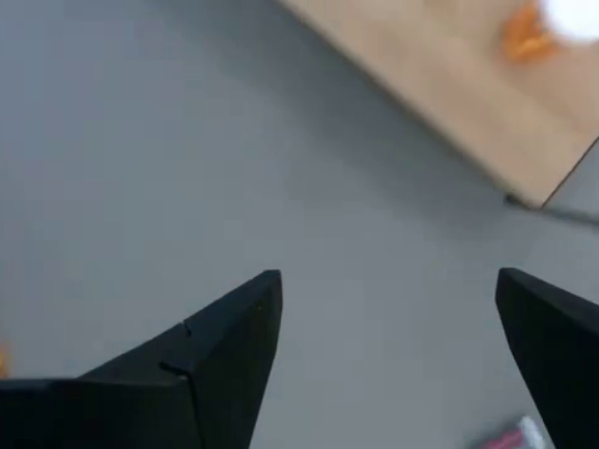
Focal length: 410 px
Q1. In the camera's picture, would you move the gripper up or down to point at the small bottle at (550, 25)?
A1. Up.

Q2. Relative to my gripper, is the small bottle at (550, 25) on the left or the right?
A2. Right.

Q3. Forward gap along the gripper's axis between gripper tips and the small bottle at (550, 25) in centimetres?
A3. 13.8 cm.

Q4. How far does the hand need to go straight ahead to be even with the white cap at (580, 20) in centimetres?
A4. 13.7 cm.

Q5. Which way, and how far, should the hand shift sideways to be centered on the white cap at (580, 20) in centimetres?
A5. 10.5 cm right.

